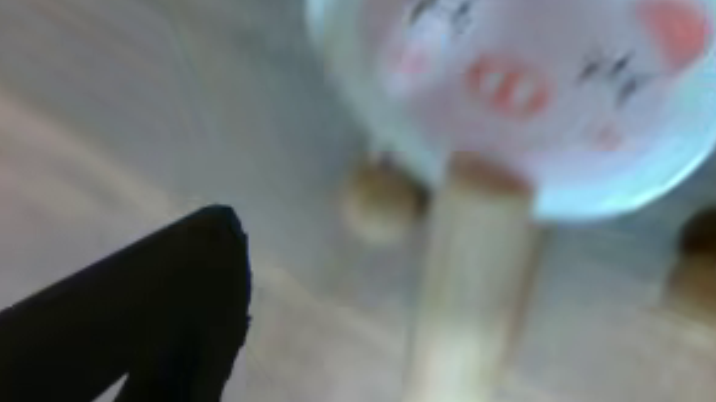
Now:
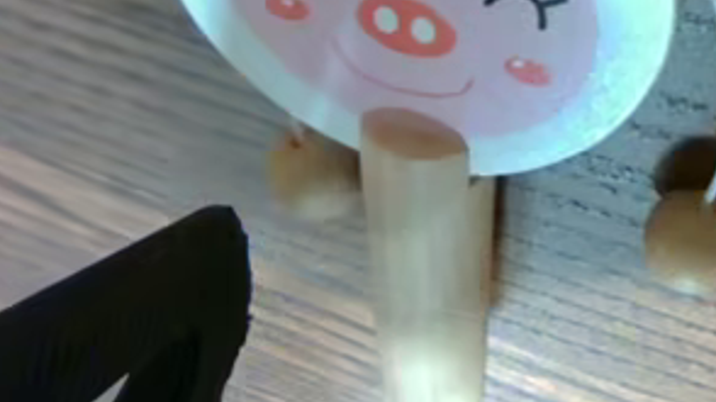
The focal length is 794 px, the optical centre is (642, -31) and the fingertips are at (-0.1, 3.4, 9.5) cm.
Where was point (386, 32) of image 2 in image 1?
[488, 89]
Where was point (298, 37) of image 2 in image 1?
[409, 84]
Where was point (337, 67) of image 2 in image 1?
[437, 112]
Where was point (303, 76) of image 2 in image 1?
[403, 116]
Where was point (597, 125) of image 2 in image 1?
[649, 187]
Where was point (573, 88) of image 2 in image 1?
[636, 155]
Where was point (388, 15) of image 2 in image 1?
[494, 75]
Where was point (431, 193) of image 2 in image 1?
[494, 232]
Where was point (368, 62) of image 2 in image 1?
[466, 111]
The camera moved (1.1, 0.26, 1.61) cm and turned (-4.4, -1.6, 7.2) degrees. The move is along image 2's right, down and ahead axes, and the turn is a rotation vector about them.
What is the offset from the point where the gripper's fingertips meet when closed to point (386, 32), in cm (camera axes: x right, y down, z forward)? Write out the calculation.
In image 1: (488, 89)
Lens distortion: small
Corrected for the turn = (488, 89) rotated by (4.4, 1.6, -7.2) degrees = (524, 44)
Disparity in x = 524 - 386 = 138 px
Pixels from centre = 524 - 642 = -118 px
Depth = (focal length * move right - pixels from centre * move ahead) / disparity = (794 * 1.1 - (-118) * 1.61) / 138 = (873.4 - (-189.98)) / 138 = 1063.38 / 138 = 7.7 cm
Right of the camera = (x - centre x) * depth / focal length = (386 - 642) * 7.7 / 794 = -2.5 cm
Down from the camera = (y - centre y) * depth / focal length = (32 - (-31)) * 7.7 / 794 = 0.6 cm
Offset = (right, down, depth) - fingertips = (-2.5, 0.6, 7.7) - (-0.1, 3.4, 9.5) = (-2.4, -2.8, -1.8) cm
Between the fingers? no
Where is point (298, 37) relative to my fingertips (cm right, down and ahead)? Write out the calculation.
In image 1: (409, 84)
Lens distortion: small
Corrected for the turn = (409, 84) rotated by (4.4, 1.6, -7.2) degrees = (447, 48)
Disparity in x = 447 - 298 = 149 px
Pixels from centre = 447 - 642 = -195 px
Depth = (focal length * move right - pixels from centre * move ahead) / disparity = (794 * 1.1 - (-195) * 1.61) / 149 = (873.4 - (-313.95)) / 149 = 1187.35 / 149 = 8.0 cm
Right of the camera = (x - centre x) * depth / focal length = (298 - 642) * 8.0 / 794 = -3.5 cm
Down from the camera = (y - centre y) * depth / focal length = (37 - (-31)) * 8.0 / 794 = 0.7 cm
Offset = (right, down, depth) - fingertips = (-3.5, 0.7, 8.0) - (-0.1, 3.4, 9.5) = (-3.4, -2.7, -1.5) cm
Between the fingers? no
